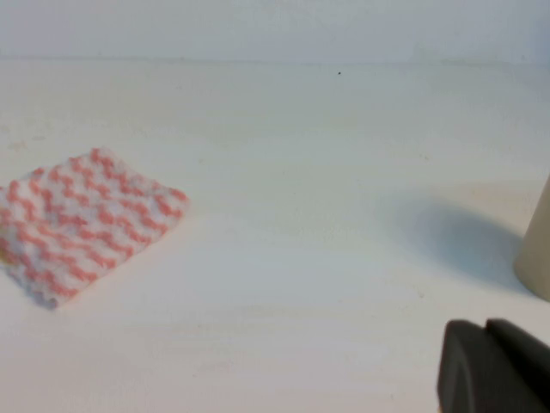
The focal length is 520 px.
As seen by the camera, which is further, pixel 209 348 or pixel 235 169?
pixel 235 169

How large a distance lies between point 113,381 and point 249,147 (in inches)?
9.34

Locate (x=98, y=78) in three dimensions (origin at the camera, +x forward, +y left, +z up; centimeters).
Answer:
(50.3, 16.3, 12.9)

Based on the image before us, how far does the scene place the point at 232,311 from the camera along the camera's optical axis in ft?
0.99

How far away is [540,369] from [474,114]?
0.47 m

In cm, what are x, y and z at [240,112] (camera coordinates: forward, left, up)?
(48.4, 2.6, 9.3)

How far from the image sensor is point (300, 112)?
49.7cm

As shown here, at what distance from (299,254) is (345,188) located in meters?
0.09

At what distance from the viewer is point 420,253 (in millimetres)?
357

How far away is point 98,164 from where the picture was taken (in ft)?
1.25

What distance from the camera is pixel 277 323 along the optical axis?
0.976ft

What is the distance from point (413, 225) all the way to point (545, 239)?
0.09m

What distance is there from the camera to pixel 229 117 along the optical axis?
475 mm

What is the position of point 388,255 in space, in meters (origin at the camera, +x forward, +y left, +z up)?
(0.353, -0.082, -0.029)

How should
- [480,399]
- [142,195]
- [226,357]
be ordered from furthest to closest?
[142,195] → [226,357] → [480,399]

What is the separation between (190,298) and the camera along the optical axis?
305 millimetres

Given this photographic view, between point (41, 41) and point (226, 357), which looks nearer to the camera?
point (226, 357)

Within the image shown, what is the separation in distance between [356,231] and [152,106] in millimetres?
229

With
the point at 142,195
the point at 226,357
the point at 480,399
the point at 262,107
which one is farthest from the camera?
the point at 262,107

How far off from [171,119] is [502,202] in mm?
285

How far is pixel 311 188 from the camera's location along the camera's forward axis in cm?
40.5

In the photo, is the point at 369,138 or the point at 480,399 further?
the point at 369,138

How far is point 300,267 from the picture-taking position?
33.4 cm
